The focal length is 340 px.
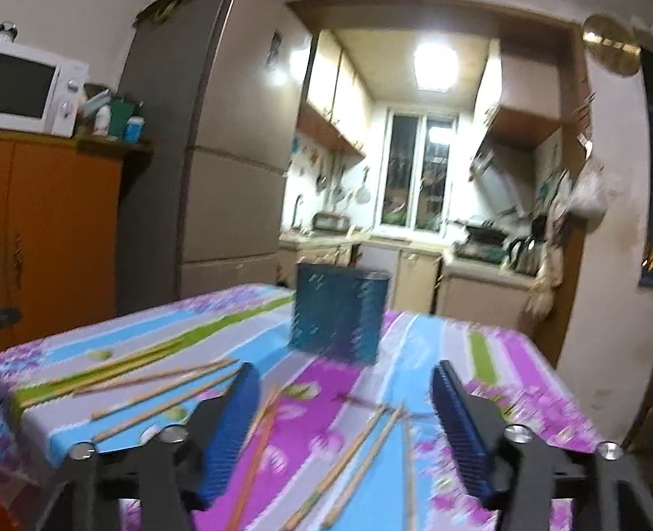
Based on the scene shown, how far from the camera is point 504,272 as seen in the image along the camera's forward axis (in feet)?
5.18

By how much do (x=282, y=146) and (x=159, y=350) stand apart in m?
1.06

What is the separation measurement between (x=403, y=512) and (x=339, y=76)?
2.72 metres

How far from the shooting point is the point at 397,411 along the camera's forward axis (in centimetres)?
35.9

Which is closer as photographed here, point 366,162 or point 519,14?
point 519,14

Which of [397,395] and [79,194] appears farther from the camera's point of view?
[79,194]

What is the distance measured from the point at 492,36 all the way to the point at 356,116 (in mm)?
1665

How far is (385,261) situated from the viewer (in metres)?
3.13

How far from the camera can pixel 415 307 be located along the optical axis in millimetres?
3050

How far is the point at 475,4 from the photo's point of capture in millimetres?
1152

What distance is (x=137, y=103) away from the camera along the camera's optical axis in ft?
3.21

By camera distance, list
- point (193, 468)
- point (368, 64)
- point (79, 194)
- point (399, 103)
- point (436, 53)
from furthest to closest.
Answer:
1. point (399, 103)
2. point (368, 64)
3. point (436, 53)
4. point (79, 194)
5. point (193, 468)

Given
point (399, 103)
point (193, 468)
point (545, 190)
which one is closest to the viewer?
point (193, 468)

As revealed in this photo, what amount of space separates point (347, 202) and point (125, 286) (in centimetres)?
280.5

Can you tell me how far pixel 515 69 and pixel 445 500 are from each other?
1927 millimetres

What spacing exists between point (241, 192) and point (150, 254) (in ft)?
1.25

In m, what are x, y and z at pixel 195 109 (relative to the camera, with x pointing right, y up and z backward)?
(-0.400, 0.473, -0.901)

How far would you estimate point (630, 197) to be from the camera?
1028 mm

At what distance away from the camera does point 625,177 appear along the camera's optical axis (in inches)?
40.42

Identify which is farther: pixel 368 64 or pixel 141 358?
pixel 368 64

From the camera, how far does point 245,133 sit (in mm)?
1092

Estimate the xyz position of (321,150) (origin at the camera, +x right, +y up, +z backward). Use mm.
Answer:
(-60, 1153, -3265)

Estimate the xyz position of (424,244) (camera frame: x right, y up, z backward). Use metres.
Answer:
(0.960, 0.211, -3.231)
